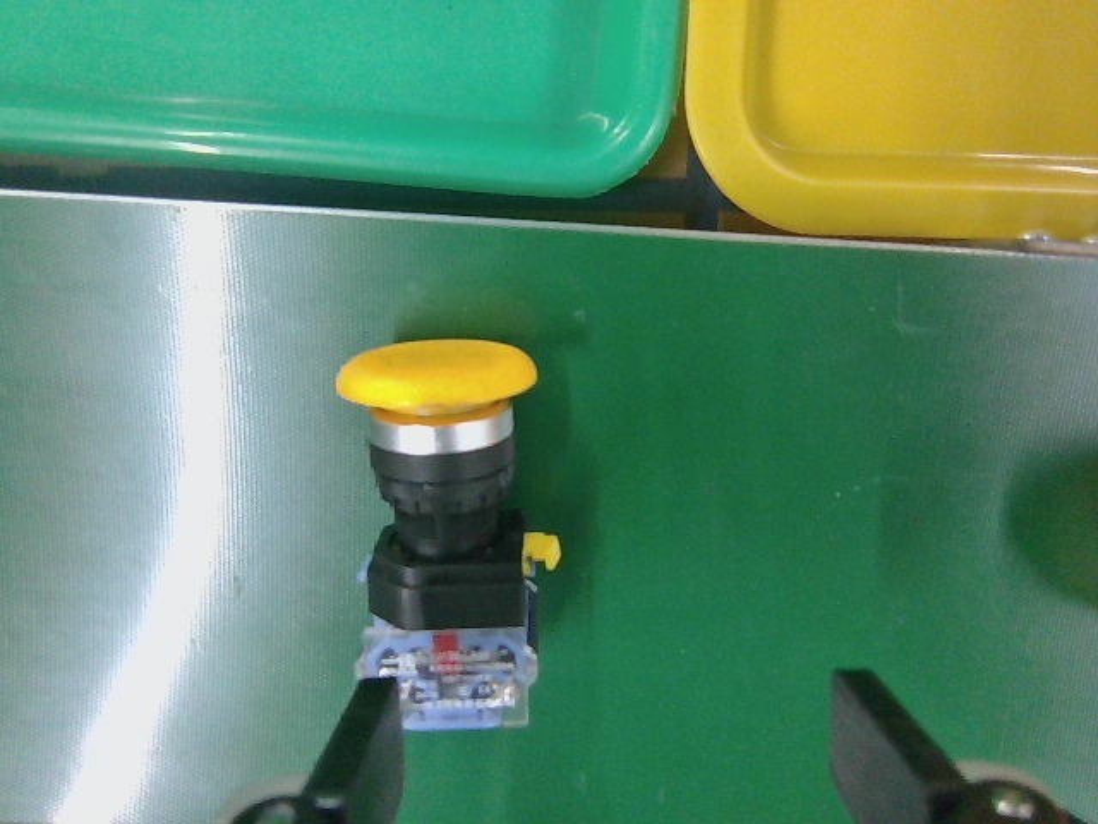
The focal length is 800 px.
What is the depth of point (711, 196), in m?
0.233
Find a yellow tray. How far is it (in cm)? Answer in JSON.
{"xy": [917, 119], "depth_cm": 23.0}
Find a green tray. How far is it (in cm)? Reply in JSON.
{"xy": [486, 95], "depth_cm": 22.8}
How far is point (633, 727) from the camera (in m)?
0.193
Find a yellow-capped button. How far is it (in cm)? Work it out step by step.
Location: (424, 378)
Edges: (337, 378), (536, 378)
Span in pixels = 536 - 337 = 199 px
Real span ≈ 4.0 cm
Distance = focal length × real span / span in pixels = 800 × 4.0 / 199 = 16.1 cm
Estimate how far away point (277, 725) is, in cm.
19.2
